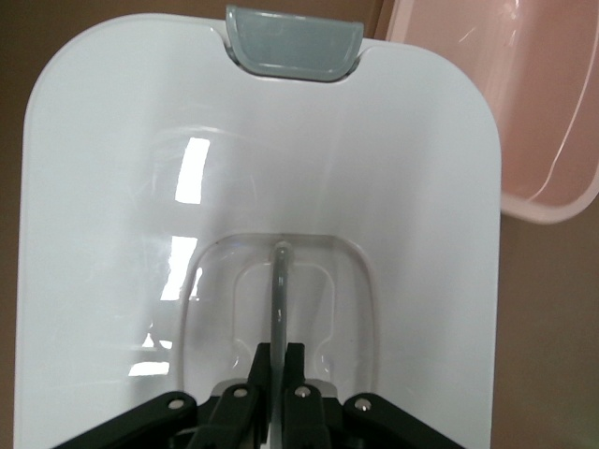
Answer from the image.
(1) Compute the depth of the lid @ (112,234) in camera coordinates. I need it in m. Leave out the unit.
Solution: 0.167
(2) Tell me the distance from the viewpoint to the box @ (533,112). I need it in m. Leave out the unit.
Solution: 0.361
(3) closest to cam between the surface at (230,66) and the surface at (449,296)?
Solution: surface at (230,66)
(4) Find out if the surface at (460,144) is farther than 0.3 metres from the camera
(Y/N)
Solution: N
